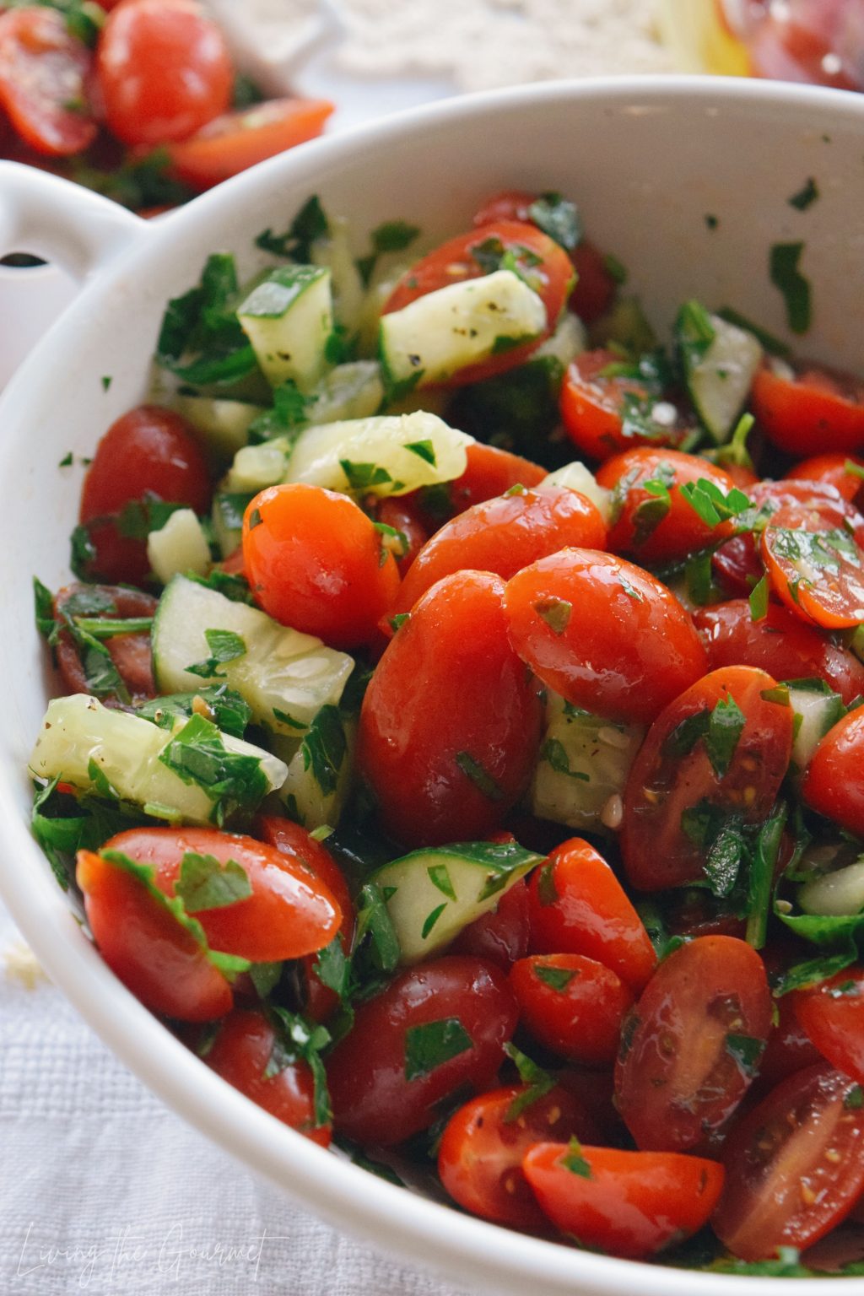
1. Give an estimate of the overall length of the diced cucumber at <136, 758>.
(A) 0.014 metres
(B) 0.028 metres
(B)
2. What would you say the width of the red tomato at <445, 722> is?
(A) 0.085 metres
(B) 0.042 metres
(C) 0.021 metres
(C)
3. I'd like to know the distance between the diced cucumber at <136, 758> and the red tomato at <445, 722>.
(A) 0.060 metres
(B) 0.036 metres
(B)
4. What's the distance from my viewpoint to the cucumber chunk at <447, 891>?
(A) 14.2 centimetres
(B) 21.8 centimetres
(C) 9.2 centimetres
(B)
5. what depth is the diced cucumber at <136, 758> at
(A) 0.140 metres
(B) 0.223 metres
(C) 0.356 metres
(B)
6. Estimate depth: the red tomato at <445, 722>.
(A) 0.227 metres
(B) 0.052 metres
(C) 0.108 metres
(A)
